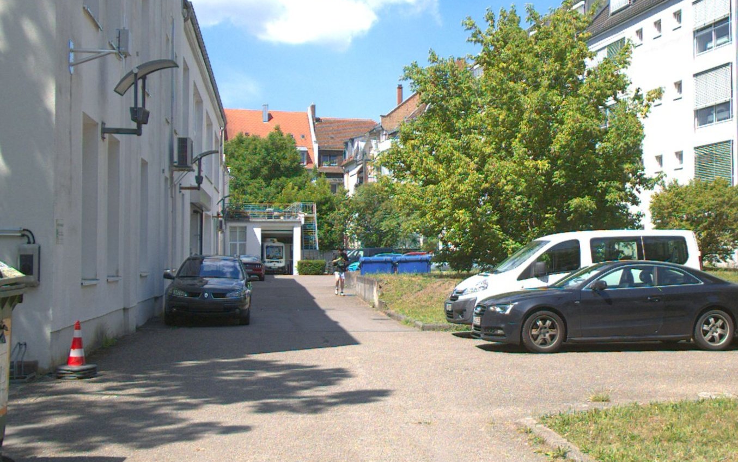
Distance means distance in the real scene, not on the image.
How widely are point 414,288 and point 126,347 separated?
11.9 metres

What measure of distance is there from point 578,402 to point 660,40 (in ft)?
118

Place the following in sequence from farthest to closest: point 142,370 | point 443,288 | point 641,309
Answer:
point 443,288 > point 641,309 > point 142,370

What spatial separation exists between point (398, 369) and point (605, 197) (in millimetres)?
14227

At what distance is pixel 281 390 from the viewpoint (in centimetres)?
950

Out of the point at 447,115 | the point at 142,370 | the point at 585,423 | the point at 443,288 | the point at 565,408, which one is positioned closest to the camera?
the point at 585,423

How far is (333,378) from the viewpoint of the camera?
10577 millimetres

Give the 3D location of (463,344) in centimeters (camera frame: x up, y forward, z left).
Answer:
(-186, 1509, -164)

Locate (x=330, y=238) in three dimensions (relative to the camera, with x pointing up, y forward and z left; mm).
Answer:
(-584, 78503, 3355)

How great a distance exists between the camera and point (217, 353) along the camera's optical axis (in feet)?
44.2

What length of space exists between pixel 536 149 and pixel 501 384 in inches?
613

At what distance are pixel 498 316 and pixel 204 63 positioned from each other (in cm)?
2291

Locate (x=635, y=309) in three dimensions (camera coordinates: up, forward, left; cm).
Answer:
(-114, 1323, -406)

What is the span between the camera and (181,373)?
11112 mm

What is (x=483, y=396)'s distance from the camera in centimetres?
891

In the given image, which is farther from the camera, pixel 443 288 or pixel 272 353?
pixel 443 288

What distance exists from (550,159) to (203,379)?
54.8ft

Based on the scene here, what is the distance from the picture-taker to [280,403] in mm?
8663

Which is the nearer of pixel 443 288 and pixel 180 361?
pixel 180 361

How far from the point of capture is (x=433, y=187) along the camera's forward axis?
23573 millimetres

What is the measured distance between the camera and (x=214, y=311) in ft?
59.9

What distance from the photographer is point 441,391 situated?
932cm

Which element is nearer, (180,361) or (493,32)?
(180,361)
